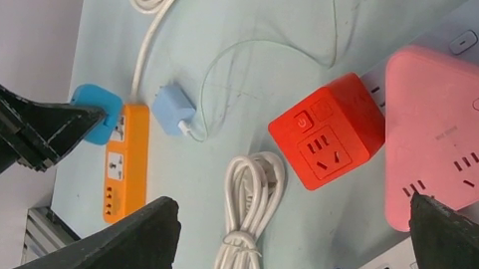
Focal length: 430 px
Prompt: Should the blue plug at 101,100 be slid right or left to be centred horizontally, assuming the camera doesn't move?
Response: right

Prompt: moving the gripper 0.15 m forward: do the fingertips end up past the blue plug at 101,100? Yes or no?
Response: No

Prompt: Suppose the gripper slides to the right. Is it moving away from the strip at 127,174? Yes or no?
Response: Yes

